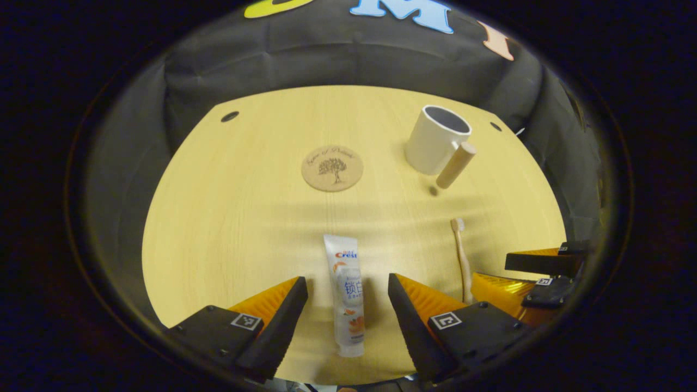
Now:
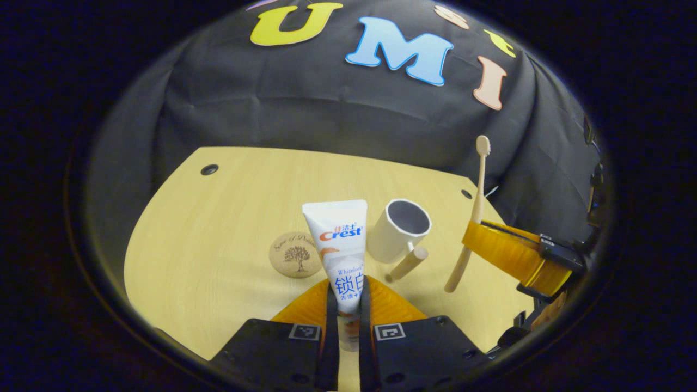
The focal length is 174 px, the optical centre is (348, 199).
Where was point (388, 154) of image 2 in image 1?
[412, 86]
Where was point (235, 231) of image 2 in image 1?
[263, 157]
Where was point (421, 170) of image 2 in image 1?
[447, 102]
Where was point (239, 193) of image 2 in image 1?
[264, 127]
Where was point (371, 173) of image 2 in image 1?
[398, 101]
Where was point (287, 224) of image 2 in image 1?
[319, 143]
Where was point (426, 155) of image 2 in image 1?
[451, 88]
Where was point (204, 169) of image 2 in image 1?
[224, 117]
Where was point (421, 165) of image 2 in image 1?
[447, 98]
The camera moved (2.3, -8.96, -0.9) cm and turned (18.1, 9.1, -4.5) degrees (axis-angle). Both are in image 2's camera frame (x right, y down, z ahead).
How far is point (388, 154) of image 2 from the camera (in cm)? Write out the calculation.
Match in image 1: (412, 86)
Lens distortion: too large to triangulate
Depth ≈ 73.8 cm
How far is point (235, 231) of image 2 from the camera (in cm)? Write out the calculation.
Match in image 1: (263, 157)
Lens distortion: too large to triangulate
Depth ≈ 30.7 cm
